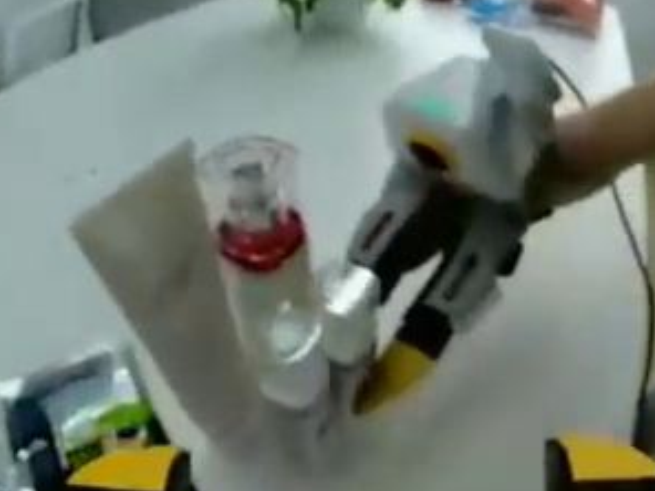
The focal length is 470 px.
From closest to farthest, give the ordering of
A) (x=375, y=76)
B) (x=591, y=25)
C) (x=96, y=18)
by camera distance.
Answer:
(x=375, y=76) → (x=591, y=25) → (x=96, y=18)

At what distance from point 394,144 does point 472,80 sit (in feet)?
0.175

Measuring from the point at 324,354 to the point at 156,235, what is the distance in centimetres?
8.9

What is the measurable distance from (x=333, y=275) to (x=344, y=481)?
131mm

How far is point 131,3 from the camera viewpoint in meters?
2.933

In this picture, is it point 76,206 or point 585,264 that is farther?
point 76,206

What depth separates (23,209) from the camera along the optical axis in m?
0.478

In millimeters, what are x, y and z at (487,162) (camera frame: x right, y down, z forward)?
(72, -37, 200)

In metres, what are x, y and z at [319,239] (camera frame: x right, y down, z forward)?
(-0.007, -0.005, 0.417)

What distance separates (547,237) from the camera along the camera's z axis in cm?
40.8

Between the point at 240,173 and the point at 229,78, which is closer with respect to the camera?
the point at 240,173

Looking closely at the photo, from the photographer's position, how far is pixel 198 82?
2.375ft

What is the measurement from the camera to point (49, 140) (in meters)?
0.611

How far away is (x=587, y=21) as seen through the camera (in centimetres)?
101.9

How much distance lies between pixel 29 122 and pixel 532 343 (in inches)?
31.58

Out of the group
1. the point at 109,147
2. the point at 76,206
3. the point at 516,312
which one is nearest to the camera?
the point at 516,312

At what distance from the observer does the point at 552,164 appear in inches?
10.05

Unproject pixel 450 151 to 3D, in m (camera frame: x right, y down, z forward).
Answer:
(0.054, -0.042, 0.201)

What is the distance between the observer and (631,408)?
0.267m

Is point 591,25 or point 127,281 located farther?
point 591,25

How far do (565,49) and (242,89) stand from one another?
700 millimetres

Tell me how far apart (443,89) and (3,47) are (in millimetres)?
1088

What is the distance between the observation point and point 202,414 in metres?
0.233
